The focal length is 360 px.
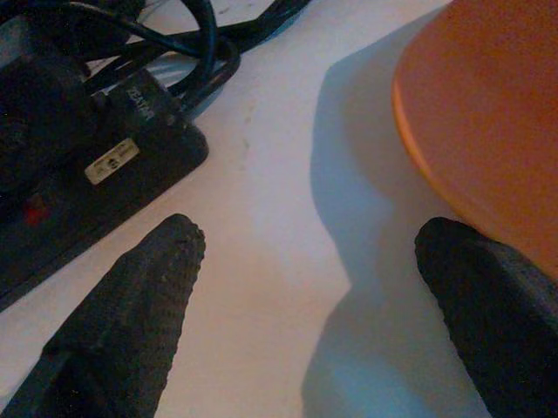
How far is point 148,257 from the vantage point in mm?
76

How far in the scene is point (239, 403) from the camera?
10.3cm

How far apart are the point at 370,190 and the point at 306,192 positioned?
0.082 feet

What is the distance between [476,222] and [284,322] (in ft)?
0.206

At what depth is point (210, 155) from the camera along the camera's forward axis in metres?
0.173

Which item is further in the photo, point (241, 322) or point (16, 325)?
point (16, 325)

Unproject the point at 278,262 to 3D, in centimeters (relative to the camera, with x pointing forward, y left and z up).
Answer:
(12.5, 0.1, -1.8)

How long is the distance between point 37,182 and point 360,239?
0.133 m

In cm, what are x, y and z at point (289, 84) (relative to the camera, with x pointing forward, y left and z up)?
(18.0, -0.3, 6.5)

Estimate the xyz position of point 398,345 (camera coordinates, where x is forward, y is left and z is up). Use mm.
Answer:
(97, -32, -37)

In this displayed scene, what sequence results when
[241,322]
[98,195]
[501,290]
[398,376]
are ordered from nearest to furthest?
1. [501,290]
2. [398,376]
3. [241,322]
4. [98,195]

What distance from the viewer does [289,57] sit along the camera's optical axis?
0.194m

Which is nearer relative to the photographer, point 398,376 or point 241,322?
point 398,376

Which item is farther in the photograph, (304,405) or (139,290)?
(304,405)

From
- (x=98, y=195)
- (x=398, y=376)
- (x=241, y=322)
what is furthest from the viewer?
(x=98, y=195)

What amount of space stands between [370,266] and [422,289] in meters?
0.017

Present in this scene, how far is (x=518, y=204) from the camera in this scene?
0.088 meters

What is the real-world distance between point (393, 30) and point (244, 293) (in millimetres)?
145

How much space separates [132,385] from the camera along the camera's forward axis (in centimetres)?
6.3

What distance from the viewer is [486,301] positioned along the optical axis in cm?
7.0

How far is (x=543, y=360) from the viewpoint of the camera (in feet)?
0.188

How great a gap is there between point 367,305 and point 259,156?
8.4 centimetres

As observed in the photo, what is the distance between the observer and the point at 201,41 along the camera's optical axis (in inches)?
7.40
